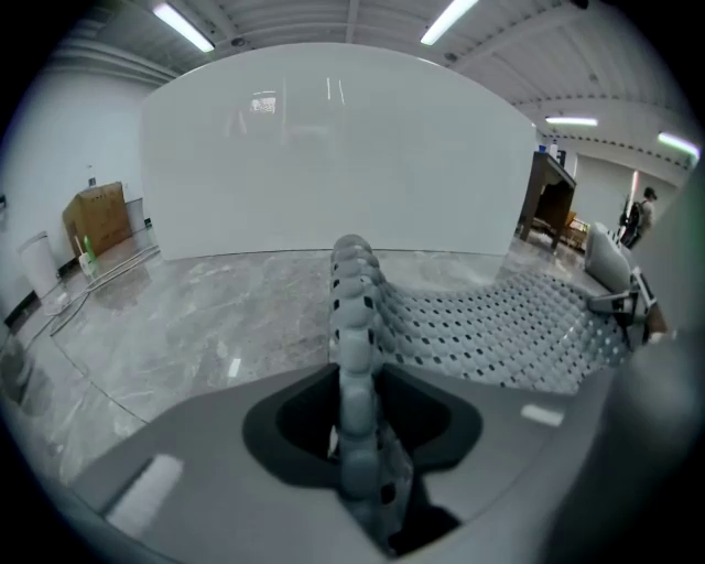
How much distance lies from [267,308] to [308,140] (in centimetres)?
37.5

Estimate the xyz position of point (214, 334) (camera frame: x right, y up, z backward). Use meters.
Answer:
(-0.207, -0.077, -0.192)

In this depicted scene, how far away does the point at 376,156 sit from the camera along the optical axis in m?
0.35

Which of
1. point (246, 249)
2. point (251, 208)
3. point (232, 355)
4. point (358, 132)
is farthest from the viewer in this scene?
point (246, 249)

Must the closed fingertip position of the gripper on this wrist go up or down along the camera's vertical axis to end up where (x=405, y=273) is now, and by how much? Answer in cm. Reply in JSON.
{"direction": "up", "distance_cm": 7.0}

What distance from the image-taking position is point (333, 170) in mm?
354

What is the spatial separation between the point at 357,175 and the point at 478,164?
376 millimetres

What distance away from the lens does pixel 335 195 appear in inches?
15.31

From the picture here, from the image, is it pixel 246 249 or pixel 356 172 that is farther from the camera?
pixel 246 249

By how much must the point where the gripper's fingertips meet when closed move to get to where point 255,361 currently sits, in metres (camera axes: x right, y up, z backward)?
(-0.129, -0.043, -0.059)

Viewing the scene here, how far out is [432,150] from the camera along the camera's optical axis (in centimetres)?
34.8

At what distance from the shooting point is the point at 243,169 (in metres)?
0.31

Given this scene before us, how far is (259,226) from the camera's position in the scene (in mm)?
398

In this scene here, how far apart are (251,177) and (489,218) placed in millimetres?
740

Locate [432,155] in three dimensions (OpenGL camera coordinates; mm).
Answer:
(197, 331, -356)

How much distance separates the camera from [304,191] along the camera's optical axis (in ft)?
1.22

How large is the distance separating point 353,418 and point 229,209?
0.51m

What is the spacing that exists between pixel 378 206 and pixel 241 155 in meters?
0.37

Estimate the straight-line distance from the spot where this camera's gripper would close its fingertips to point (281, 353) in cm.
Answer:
12.9

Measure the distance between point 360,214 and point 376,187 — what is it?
0.259ft

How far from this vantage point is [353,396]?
0.08 m

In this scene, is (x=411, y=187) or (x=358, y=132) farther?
(x=411, y=187)

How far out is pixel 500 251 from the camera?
56.1 centimetres

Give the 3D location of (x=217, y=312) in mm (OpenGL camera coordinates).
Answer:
(-232, -52, -228)

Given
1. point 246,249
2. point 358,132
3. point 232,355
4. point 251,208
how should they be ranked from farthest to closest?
1. point 246,249
2. point 251,208
3. point 358,132
4. point 232,355

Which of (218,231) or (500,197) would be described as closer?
(218,231)

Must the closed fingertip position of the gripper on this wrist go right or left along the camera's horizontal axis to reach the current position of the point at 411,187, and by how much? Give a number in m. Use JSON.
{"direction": "right", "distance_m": 0.136}
